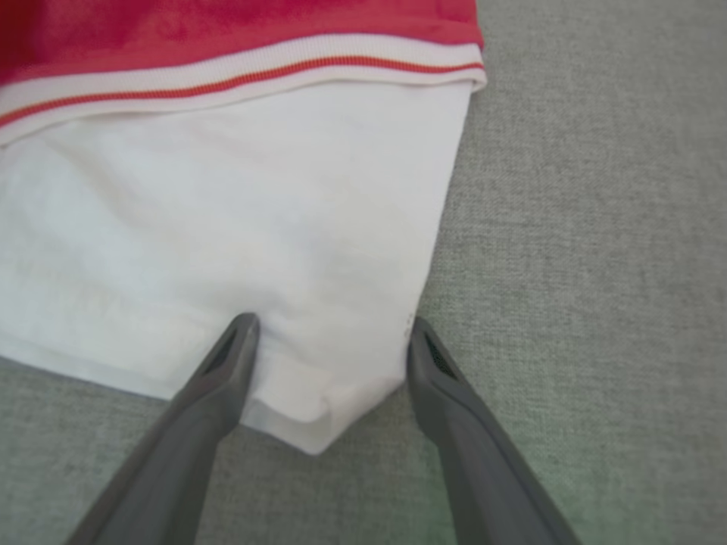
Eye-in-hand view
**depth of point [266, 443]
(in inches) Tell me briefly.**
The range from the camera to point [266, 443] is 3.3 inches.

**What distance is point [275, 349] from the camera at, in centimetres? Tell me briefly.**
In camera coordinates, point [275, 349] has a depth of 8.9 centimetres.

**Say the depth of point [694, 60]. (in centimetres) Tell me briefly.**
In camera coordinates, point [694, 60] has a depth of 14.0 centimetres.

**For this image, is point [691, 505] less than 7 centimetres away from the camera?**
No

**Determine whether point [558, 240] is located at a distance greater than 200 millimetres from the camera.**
No

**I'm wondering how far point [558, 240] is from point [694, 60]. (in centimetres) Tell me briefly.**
In the real scene, point [694, 60] and point [558, 240] are separated by 10.3 centimetres, point to point.

